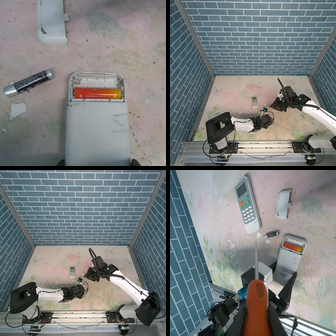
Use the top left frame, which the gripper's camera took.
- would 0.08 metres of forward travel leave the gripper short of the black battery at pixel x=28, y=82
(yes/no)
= No
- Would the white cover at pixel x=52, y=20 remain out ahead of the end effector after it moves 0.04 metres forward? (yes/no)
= Yes
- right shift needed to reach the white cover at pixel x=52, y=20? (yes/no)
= No
